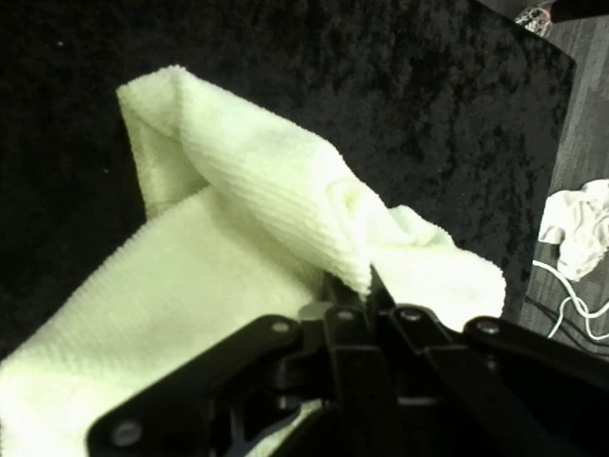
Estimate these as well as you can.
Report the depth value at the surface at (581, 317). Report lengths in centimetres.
190.3 centimetres

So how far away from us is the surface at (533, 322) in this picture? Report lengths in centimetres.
179.6 centimetres

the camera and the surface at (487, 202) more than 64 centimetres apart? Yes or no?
no

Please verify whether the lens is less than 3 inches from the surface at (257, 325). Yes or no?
no

